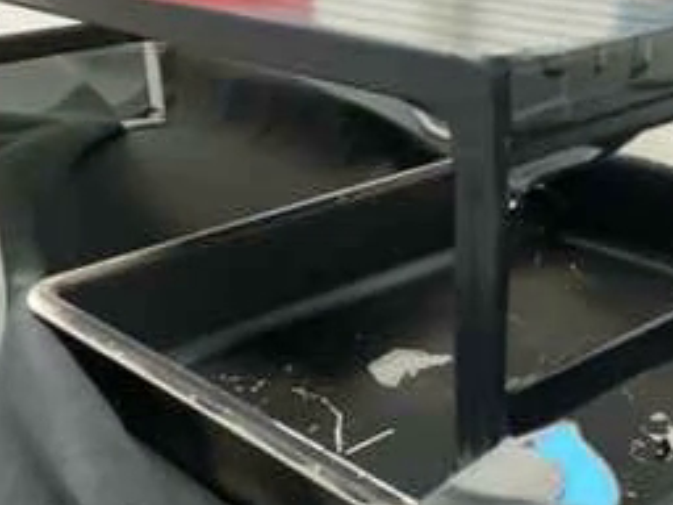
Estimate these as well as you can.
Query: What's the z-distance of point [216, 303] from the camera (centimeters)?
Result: Roughly 42.8 cm.
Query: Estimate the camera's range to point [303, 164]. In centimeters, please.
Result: Roughly 64.1 cm.
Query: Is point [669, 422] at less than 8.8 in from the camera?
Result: No.
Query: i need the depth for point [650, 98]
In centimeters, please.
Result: Roughly 25.1 cm.
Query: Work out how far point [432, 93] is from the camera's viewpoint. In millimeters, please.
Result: Roughly 236 mm.
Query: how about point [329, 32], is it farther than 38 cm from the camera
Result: No.
